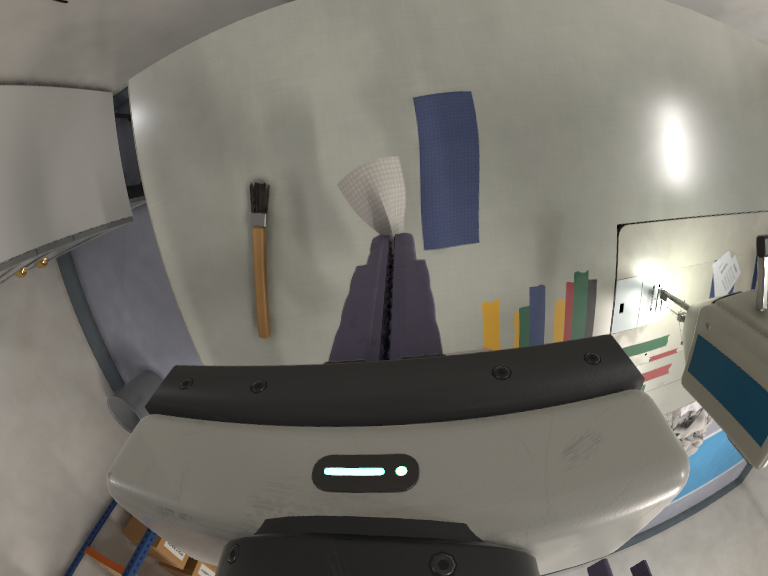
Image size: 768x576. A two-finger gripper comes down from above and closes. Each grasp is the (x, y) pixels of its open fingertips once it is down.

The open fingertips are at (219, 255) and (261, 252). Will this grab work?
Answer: No

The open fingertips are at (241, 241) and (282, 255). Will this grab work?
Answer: Yes

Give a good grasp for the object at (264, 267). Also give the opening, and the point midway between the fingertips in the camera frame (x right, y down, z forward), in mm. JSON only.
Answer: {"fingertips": [[246, 263], [278, 265]], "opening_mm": 34, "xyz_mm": [-114, -22, 296]}

